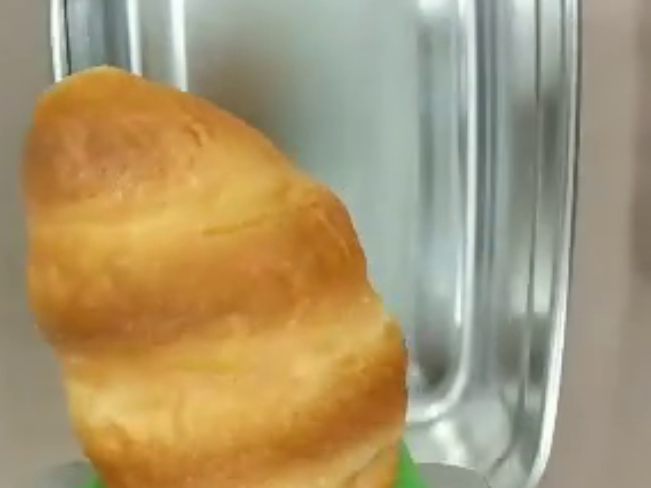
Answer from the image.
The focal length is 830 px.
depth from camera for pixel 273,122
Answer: I'd estimate 25 centimeters.
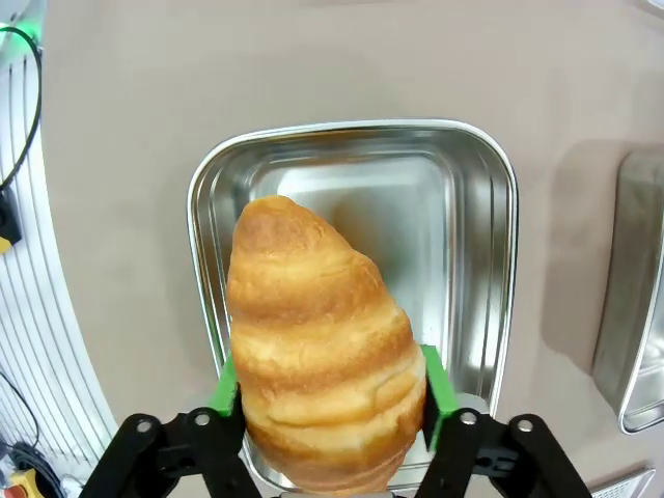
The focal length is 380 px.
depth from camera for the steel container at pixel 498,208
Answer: I'd estimate 14 centimeters.
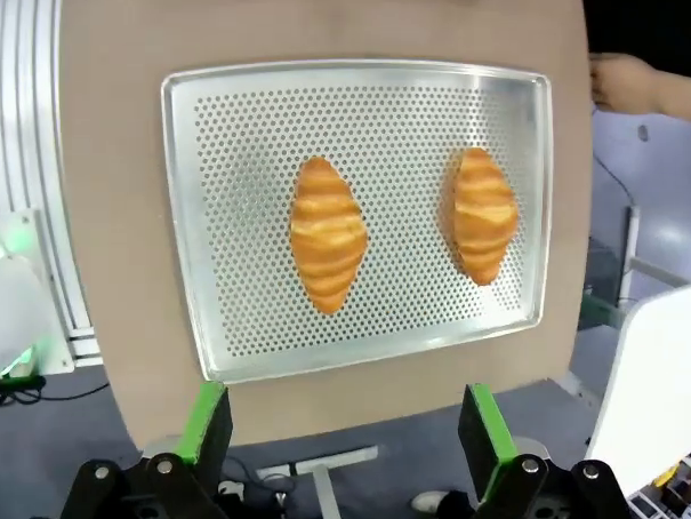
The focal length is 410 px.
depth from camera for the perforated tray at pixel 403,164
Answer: I'd estimate 40 centimeters.
